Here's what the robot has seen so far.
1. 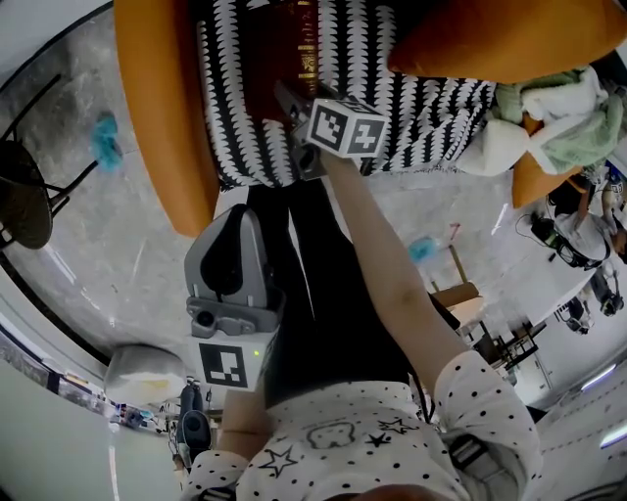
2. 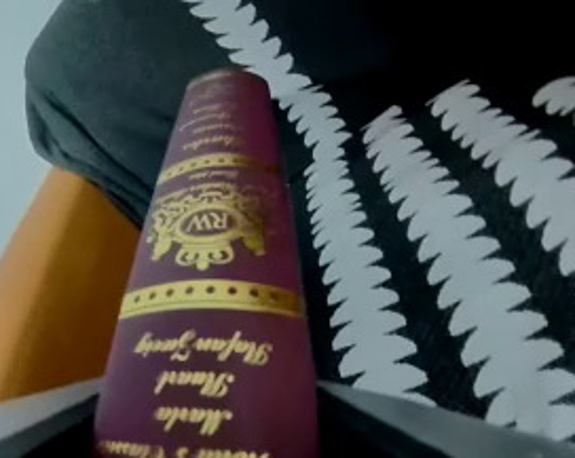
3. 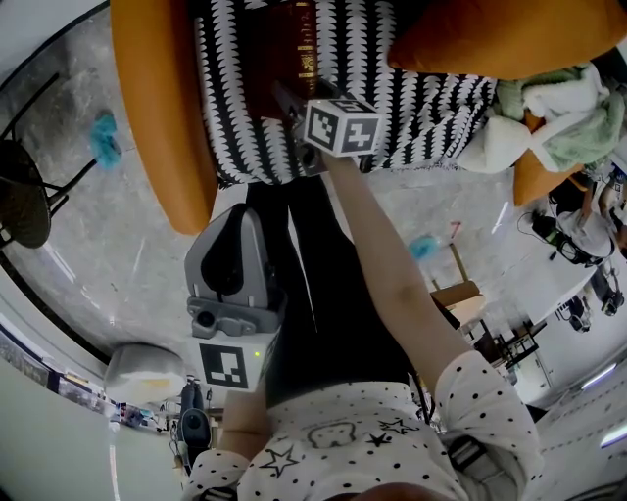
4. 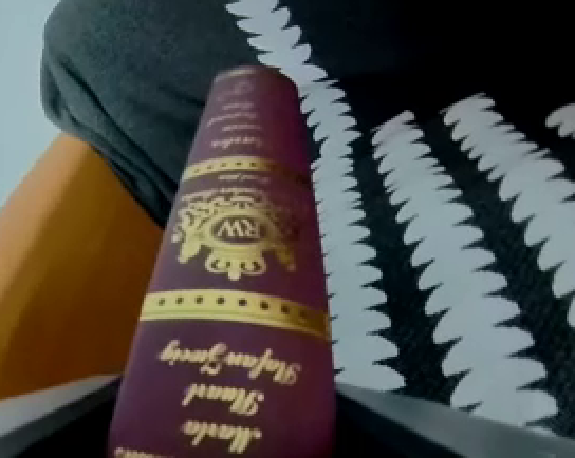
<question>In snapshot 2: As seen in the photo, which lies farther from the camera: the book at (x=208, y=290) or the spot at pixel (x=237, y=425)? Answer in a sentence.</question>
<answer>When the book at (x=208, y=290) and the spot at pixel (x=237, y=425) are compared by camera distance, the farther is the book at (x=208, y=290).</answer>
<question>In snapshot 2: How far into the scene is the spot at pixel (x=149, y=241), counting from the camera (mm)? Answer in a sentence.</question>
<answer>Along the camera's viewing axis, the spot at pixel (x=149, y=241) is 101 millimeters out.</answer>
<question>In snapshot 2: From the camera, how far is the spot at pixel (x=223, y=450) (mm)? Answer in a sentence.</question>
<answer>Seen from the camera, the spot at pixel (x=223, y=450) lies at a depth of 63 millimeters.</answer>
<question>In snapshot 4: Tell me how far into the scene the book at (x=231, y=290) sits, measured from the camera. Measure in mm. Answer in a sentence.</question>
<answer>The picture puts the book at (x=231, y=290) at a depth of 86 millimeters.</answer>
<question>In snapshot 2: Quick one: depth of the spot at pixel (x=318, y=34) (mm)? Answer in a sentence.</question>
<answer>Judging by eye, the spot at pixel (x=318, y=34) is 243 millimeters from the camera.</answer>
